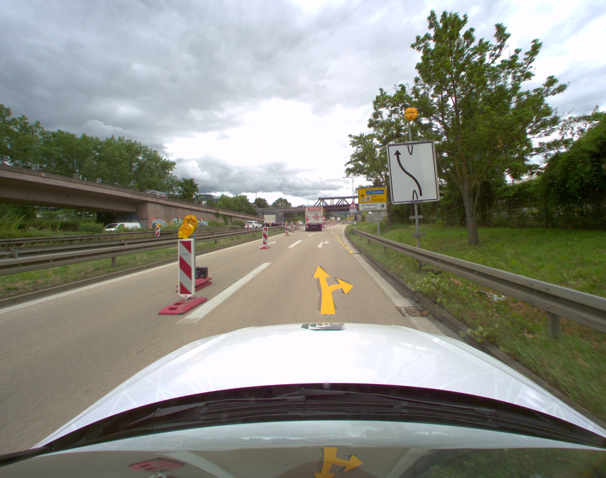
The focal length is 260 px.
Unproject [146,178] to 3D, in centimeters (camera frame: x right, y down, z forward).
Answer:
(-3381, -1324, 5934)

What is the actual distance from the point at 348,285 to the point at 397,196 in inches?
105

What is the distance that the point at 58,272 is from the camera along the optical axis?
815 centimetres

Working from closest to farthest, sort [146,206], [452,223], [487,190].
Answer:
[487,190]
[452,223]
[146,206]

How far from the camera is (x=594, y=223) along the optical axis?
990cm

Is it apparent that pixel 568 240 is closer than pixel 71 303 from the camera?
No

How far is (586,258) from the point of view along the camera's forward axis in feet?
19.0

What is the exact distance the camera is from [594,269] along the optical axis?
519cm

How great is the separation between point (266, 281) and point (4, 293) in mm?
5449

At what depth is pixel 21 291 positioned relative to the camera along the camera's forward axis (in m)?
6.22

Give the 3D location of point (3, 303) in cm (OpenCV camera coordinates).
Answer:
(-577, 122, 560)

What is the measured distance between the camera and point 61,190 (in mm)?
32429

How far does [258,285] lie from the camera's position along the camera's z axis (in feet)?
22.0

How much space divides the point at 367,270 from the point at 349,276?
3.72ft

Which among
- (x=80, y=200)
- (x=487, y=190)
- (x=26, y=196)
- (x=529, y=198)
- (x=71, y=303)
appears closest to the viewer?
(x=71, y=303)

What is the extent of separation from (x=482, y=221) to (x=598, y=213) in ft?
24.6

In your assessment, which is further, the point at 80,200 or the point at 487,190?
the point at 80,200

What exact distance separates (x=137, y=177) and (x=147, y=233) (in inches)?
1673

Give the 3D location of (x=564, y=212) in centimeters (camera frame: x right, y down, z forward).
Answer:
(1209, -118, 1136)

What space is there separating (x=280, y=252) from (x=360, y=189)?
40.5 ft

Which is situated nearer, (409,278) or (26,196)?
(409,278)

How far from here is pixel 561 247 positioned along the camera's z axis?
7148mm

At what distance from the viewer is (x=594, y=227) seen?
992 cm
